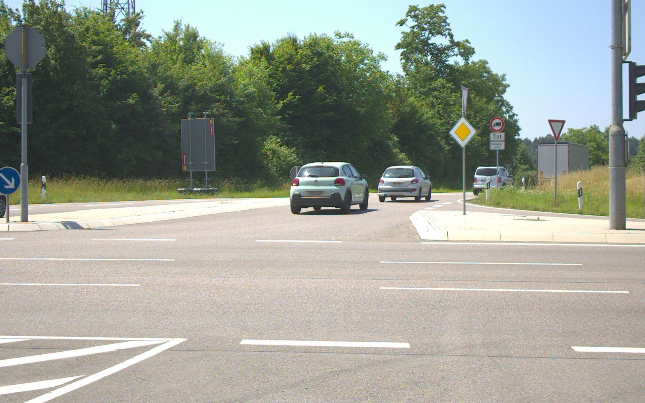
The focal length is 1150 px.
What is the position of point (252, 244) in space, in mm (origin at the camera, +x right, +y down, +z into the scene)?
(-1224, 851, 20710)

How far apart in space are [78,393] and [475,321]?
4951mm

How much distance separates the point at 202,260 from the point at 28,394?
1005 centimetres

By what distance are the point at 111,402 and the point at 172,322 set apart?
386 centimetres

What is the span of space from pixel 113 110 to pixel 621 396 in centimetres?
5487

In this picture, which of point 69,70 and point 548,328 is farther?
point 69,70

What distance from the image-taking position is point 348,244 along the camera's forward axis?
2093 cm

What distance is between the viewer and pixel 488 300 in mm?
13582

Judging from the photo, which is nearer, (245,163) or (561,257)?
(561,257)

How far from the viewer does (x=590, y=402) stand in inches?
310

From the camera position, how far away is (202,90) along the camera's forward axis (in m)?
68.0

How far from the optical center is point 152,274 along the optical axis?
16.1m

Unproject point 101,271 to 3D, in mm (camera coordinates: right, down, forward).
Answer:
(-3090, 1047, 16264)

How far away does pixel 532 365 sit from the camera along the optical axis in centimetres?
935

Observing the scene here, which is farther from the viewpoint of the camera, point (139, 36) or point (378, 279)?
point (139, 36)

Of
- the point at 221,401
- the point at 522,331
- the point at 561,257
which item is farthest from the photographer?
the point at 561,257

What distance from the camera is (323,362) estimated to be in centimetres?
942

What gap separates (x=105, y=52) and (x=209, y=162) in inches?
347

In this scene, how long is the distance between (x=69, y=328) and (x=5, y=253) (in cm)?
856

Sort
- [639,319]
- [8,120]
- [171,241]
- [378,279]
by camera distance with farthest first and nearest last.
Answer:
[8,120] > [171,241] > [378,279] > [639,319]

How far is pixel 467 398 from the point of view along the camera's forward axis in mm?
8037

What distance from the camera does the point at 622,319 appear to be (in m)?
12.2

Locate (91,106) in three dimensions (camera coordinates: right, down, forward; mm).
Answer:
(-11775, -4610, 59122)
